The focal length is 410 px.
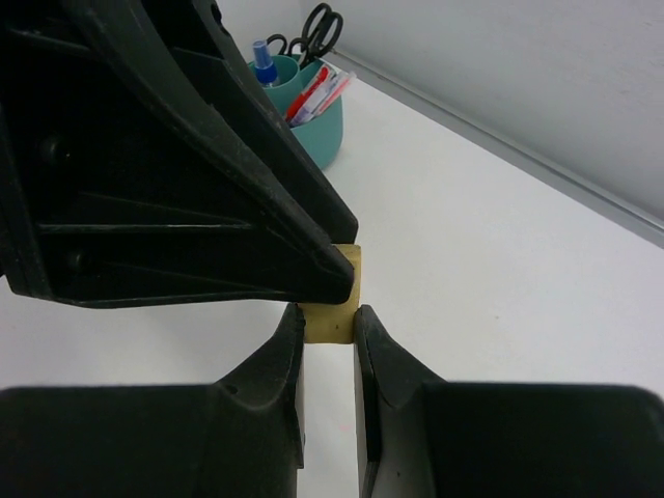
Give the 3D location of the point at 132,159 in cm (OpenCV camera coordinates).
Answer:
(-4.6, -2.1, 9.1)

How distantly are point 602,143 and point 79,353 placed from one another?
62.6cm

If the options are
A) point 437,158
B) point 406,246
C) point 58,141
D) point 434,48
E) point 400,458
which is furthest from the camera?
point 434,48

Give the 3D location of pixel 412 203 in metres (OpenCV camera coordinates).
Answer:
(0.088, -0.056, 0.480)

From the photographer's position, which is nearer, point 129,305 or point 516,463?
point 516,463

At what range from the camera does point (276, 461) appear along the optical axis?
2.28 inches

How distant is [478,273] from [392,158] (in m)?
0.190

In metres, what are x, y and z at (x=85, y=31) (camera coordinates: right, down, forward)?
(-0.043, -0.038, 0.070)

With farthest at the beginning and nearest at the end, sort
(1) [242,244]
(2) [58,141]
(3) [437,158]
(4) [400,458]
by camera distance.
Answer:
(3) [437,158] → (1) [242,244] → (2) [58,141] → (4) [400,458]

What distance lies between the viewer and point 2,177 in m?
0.080

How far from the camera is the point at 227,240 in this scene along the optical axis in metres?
0.107

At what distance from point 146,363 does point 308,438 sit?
7.00 inches

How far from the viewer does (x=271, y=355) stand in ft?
0.316

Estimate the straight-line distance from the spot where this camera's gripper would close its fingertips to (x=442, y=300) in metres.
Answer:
0.284

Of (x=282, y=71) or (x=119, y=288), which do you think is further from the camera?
(x=282, y=71)

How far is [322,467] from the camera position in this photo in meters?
0.337

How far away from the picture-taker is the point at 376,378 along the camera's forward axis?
8.2cm

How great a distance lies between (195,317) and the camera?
423mm

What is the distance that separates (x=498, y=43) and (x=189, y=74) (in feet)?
1.664

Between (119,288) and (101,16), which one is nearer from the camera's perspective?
(101,16)

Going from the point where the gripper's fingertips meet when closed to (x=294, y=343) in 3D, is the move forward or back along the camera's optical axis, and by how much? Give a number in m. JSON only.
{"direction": "back", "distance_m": 0.044}

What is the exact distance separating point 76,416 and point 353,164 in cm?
50.8

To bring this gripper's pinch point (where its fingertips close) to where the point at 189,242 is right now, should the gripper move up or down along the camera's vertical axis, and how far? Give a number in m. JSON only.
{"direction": "up", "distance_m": 0.026}

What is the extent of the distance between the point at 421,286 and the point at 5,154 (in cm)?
37.9

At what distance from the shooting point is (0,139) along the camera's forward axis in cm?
7.5

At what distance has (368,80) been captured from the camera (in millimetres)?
647

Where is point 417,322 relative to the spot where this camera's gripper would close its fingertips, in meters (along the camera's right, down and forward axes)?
(0.081, 0.046, 0.251)
